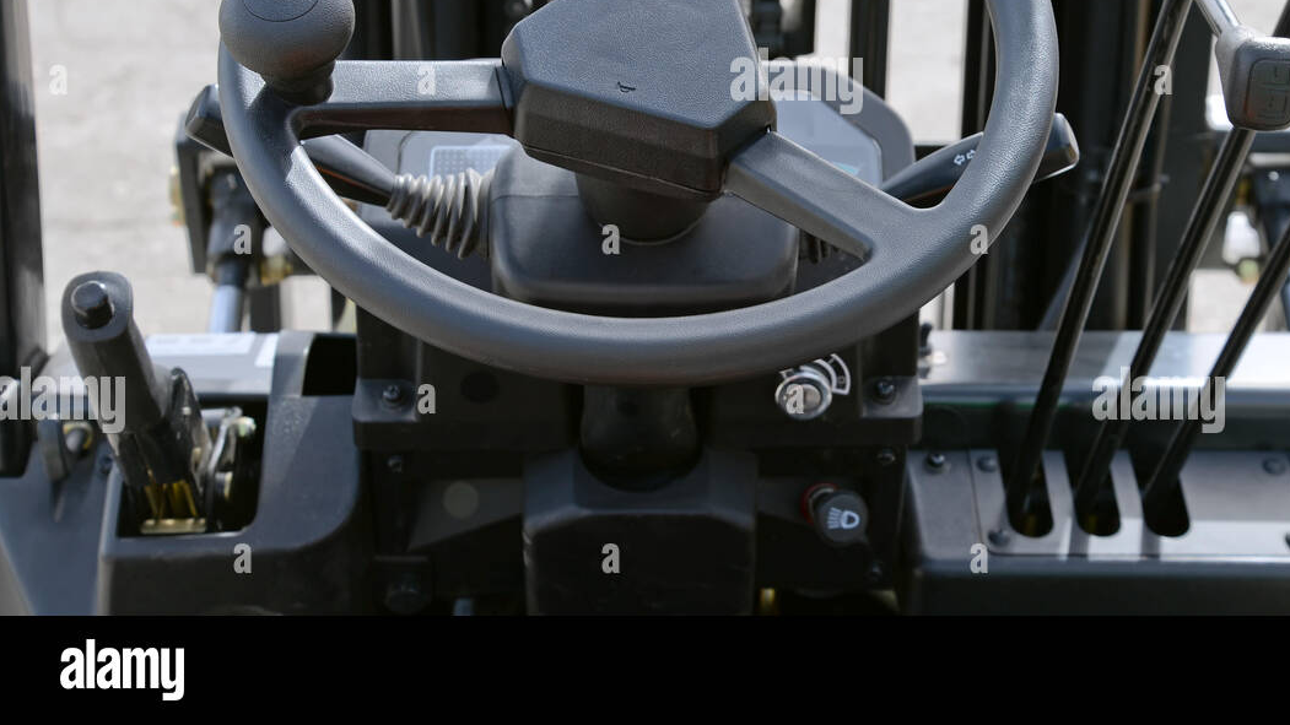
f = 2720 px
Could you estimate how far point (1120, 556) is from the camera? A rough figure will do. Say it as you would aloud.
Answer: One hundred twenty-eight centimetres.
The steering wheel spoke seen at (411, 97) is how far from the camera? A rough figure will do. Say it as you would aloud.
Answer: One hundred one centimetres.
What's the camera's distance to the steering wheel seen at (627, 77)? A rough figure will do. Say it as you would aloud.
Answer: Ninety-nine centimetres.
